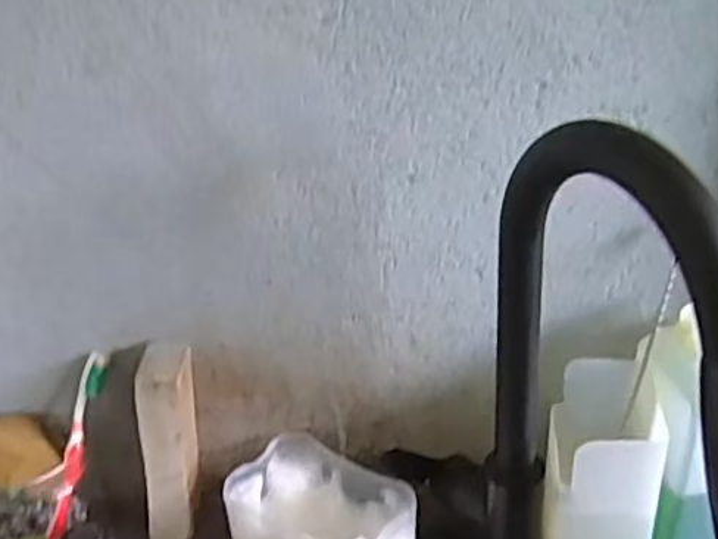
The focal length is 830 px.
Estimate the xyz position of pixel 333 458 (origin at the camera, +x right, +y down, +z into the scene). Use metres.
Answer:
(-0.021, 0.159, 0.698)

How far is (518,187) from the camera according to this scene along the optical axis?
47.1 cm

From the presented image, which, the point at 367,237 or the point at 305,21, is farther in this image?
the point at 367,237

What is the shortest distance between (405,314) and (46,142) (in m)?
0.289

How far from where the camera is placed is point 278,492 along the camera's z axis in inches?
27.31

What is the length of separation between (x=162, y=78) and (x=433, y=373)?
31.0cm

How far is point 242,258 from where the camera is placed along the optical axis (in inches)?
24.42

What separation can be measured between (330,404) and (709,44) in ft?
1.303

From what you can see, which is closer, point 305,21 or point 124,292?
point 305,21

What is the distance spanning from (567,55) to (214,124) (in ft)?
0.801

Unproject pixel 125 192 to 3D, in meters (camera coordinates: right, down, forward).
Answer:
(-0.166, -0.056, 0.599)

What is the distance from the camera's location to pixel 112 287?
649 millimetres

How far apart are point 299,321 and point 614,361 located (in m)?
0.243

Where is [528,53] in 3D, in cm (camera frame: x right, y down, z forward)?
(11.4, -14.4, 54.6)

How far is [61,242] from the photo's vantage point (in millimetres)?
629

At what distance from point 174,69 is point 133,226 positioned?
12.4 centimetres

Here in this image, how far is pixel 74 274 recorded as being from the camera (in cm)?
64.7

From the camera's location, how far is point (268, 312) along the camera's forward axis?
0.642m

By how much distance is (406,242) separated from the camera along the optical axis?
0.616 metres

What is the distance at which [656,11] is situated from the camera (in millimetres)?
531
